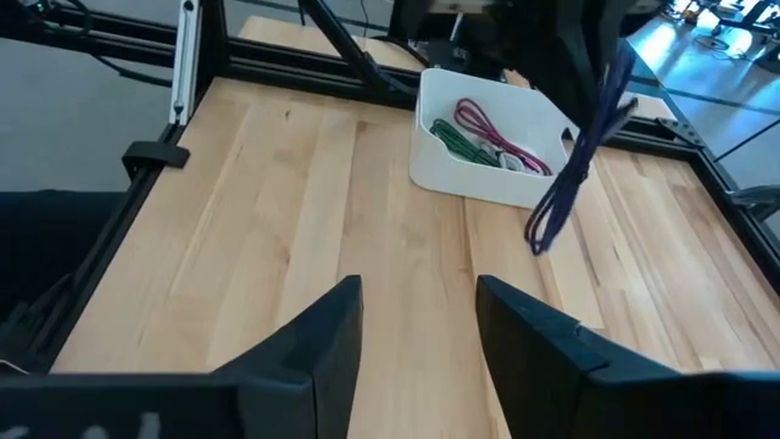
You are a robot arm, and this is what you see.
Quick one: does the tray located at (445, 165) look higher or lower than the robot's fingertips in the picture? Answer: Higher
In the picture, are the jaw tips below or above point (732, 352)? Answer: Above
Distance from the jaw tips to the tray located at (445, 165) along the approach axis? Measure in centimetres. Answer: 33.3 centimetres
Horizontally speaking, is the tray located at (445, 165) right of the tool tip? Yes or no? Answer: Yes
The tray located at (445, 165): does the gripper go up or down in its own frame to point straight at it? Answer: Down
